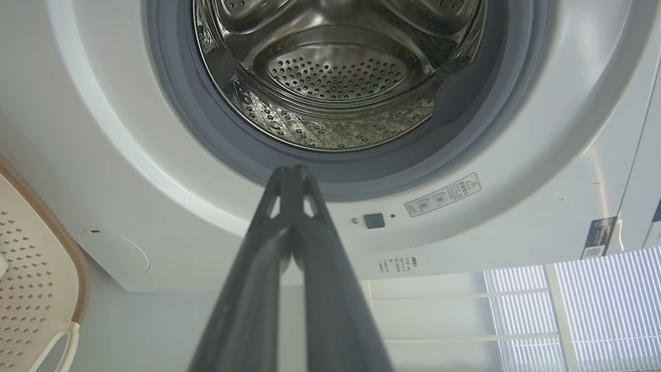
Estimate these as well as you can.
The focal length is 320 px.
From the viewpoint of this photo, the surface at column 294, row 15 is 60.6 cm away.
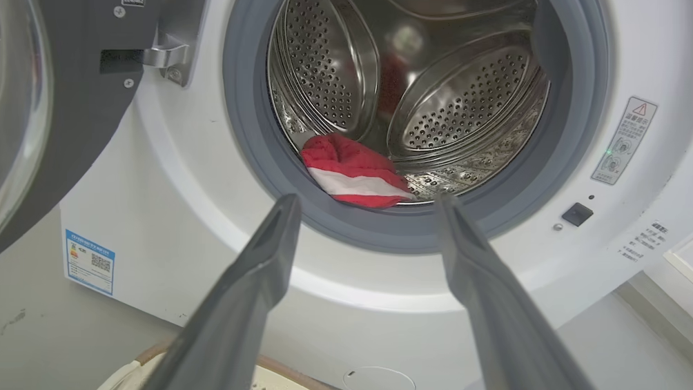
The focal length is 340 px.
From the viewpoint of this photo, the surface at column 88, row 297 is 54.5 cm away.
